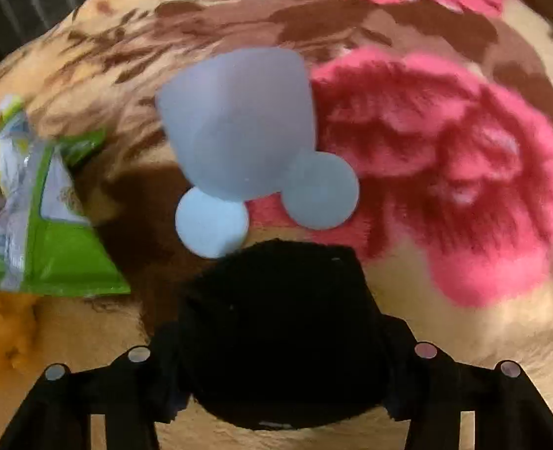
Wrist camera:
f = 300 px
Operator: How much distance separates the camera from point <427, 179>?
Robot: Approx. 12.9 centimeters
Operator: How big is the depth gap between point <148, 237> and point <235, 308>?
Robot: Approx. 5.5 centimeters
Operator: Give me the range from the camera to point <501, 100>.
Robot: Approx. 14.6 centimeters
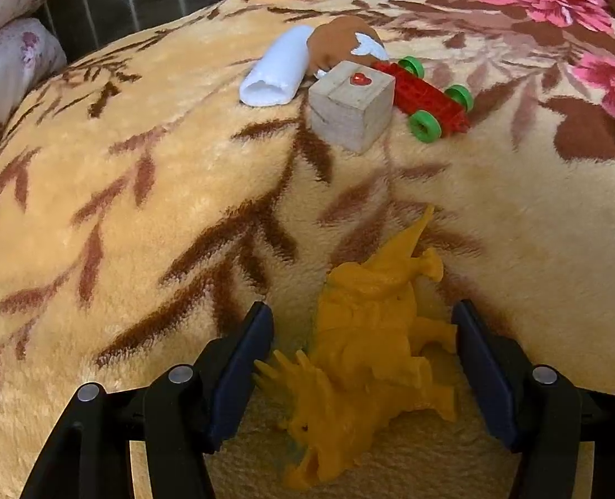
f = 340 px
Operator: How much distance separates the camera from point <239, 409>?
Robot: Approx. 8.4 centimeters
Operator: How big is the depth gap between point <477, 127> and point <588, 243>?
Robot: Approx. 6.2 centimeters
Operator: Give me the range from the camera to point <464, 105>.
Robot: Approx. 17.2 centimeters
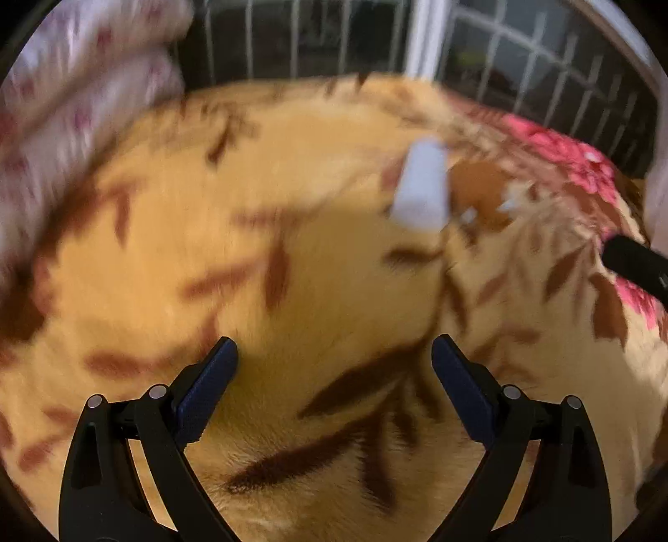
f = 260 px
Operator: How much distance separates the camera from point <117, 247>?
Robot: Approx. 13.3 centimeters
Operator: Give me the range from the camera to point <468, 287>.
Robot: Approx. 14.0 centimeters
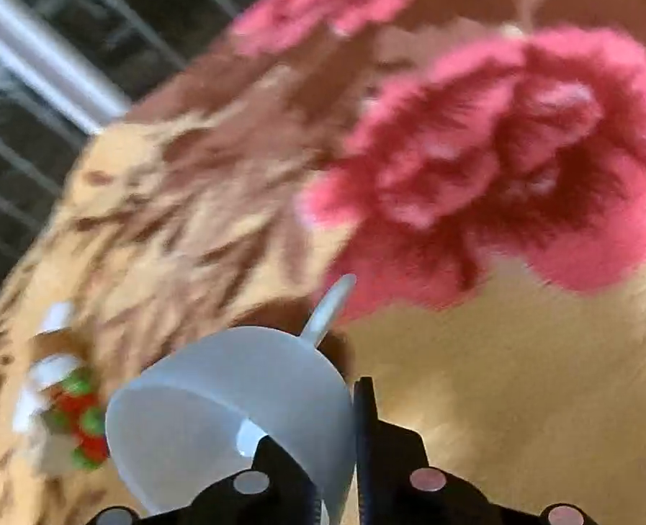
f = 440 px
Operator: How much distance separates the camera from point <518, 212>?
Robot: Approx. 16.6 centimeters
Operator: Give me the range from the camera to point <408, 330>.
Robot: Approx. 17.1 centimeters
